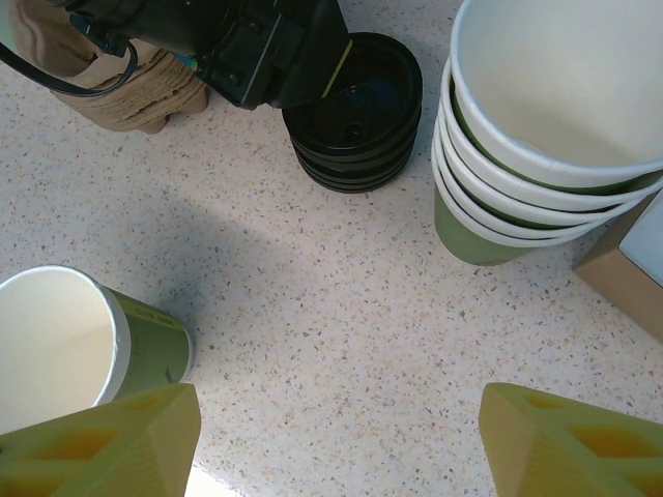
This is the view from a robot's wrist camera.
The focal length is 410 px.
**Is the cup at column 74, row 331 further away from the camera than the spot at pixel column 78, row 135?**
No

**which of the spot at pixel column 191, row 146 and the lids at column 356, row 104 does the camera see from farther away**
The spot at pixel column 191, row 146

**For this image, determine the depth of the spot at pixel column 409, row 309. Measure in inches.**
11.3 inches

